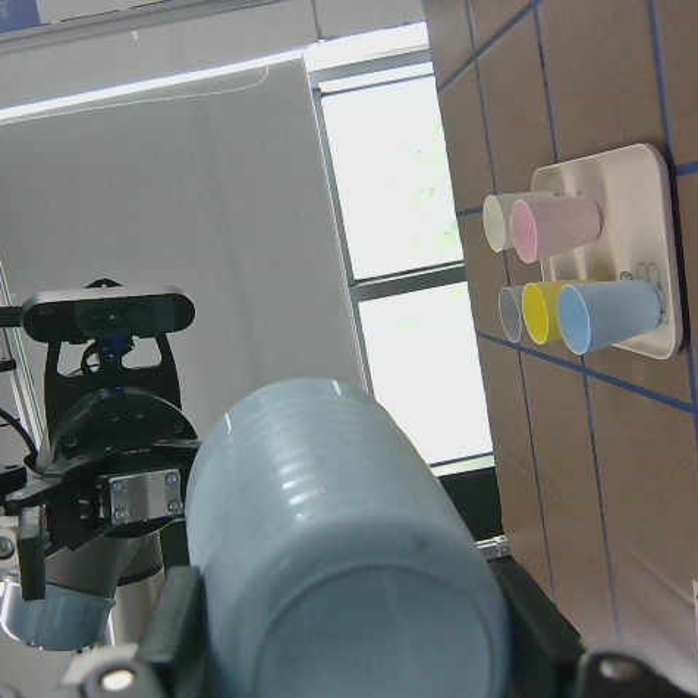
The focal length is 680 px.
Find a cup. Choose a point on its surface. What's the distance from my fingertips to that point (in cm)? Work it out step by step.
Where the fingertips would meet: pixel (346, 602), depth ≈ 16.0 cm
Cup: pixel (603, 314), depth ≈ 69.3 cm
Ahead = object depth - fingertip depth = 69.3 - 16.0 = 53.3 cm
Right of the fingertips ≈ 29.9 cm
Down from the fingertips ≈ -9.4 cm
Straight-line distance = sqrt(ahead^2 + right^2 + down^2) = sqrt(53.3^2 + 29.9^2 + (-9.4)^2) = 61.8 cm
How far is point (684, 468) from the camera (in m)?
0.732
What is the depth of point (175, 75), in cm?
217.0
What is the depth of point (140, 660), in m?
0.113
